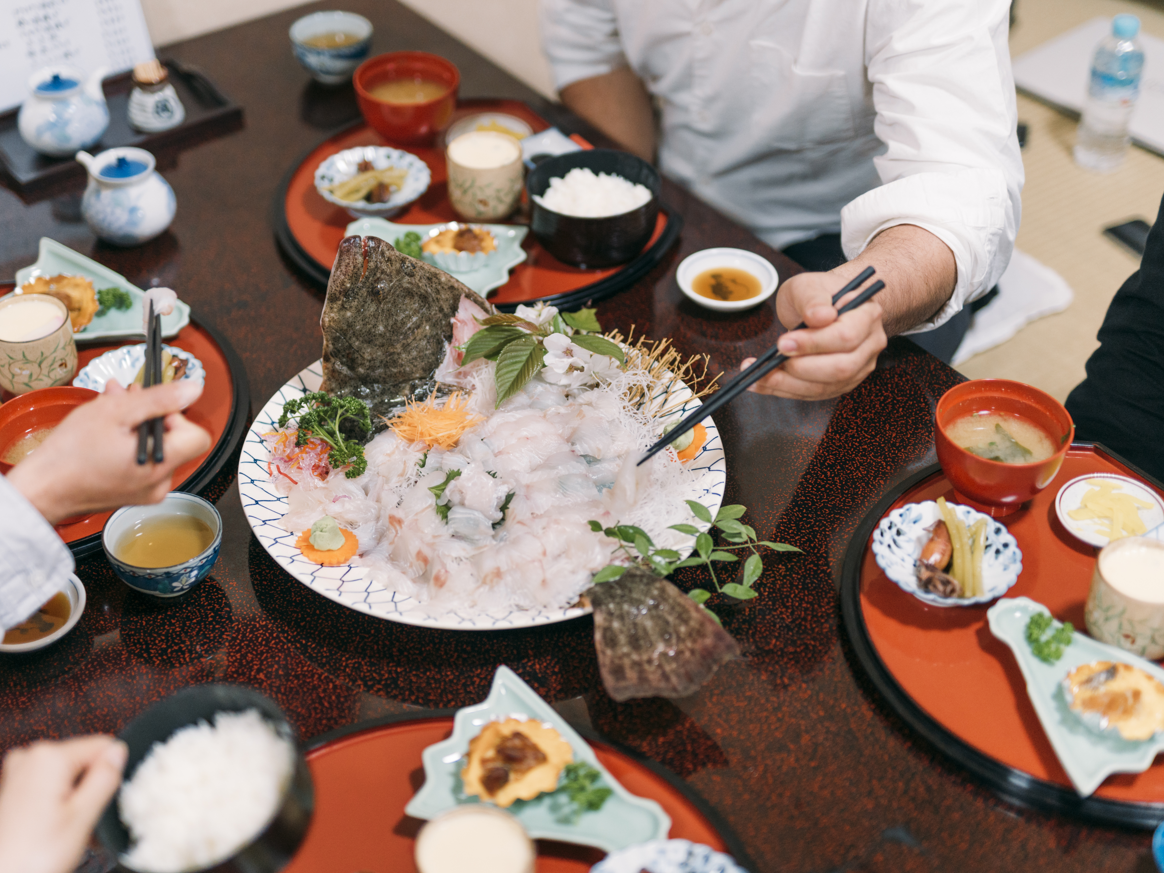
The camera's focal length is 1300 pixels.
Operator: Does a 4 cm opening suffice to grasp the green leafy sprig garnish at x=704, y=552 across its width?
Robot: No
